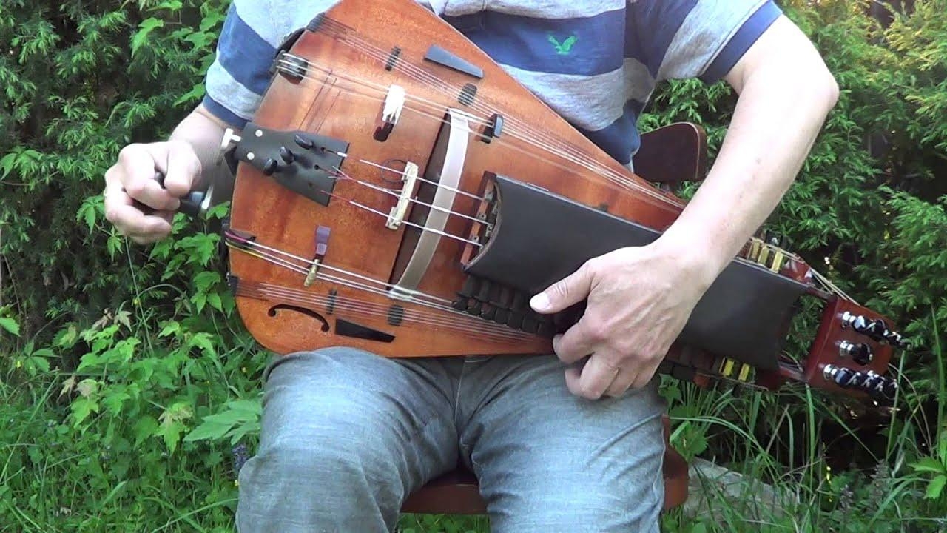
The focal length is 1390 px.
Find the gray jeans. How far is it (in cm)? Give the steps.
Pixel: (438, 428)
Edges: (263, 439), (661, 451)
Span in pixels = sqrt((661 - 263)^2 + (451 - 439)^2) = 398 px
True span ≈ 33.0 cm
Distance from the camera = focal length * true span / span in pixels = 1390 * 33.0 / 398 = 115.3 cm
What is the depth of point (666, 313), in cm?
114.1
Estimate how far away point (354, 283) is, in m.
1.212
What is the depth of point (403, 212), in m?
1.193
